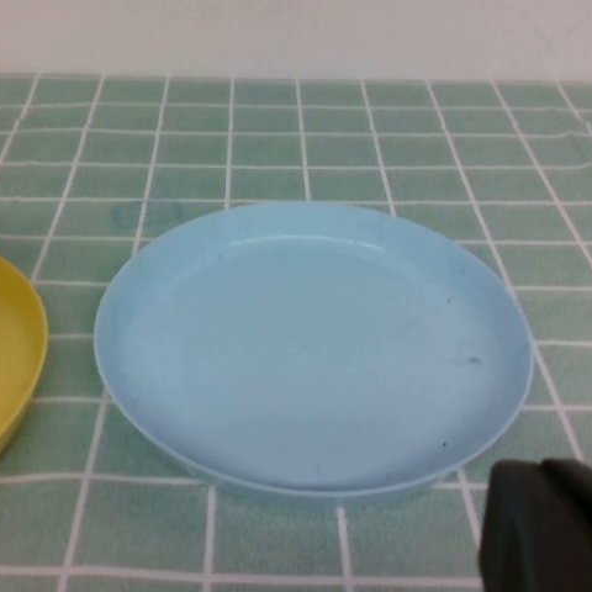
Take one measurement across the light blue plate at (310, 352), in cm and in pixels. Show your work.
Physical size ≈ 18.7 cm
Edge pixels: (96, 345), (532, 358)
Size in the image = √((532 - 96)² + (358 - 345)²) = 436 px
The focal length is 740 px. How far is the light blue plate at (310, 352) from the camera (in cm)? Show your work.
Distance from the camera = focal length × physical size / size in the image = 740 × 18.7 / 436 = 31.7 cm
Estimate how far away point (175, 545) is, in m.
0.269
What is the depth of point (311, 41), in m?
0.516
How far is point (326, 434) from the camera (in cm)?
30.5
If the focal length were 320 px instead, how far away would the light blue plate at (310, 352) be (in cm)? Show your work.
Distance from the camera = focal length × physical size / size in the image = 320 × 18.7 / 436 = 13.7 cm
